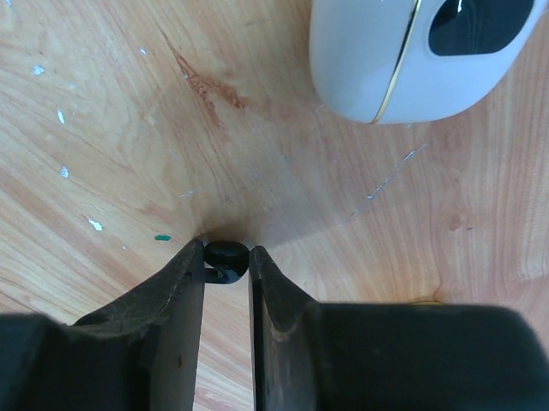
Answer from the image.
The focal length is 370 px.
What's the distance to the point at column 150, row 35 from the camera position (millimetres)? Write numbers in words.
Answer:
eighty-seven millimetres
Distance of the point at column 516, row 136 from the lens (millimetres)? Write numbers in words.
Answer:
one hundred twenty-five millimetres
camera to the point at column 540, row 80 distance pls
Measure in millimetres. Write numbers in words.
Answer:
one hundred eleven millimetres
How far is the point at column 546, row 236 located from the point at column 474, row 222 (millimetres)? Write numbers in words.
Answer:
forty millimetres
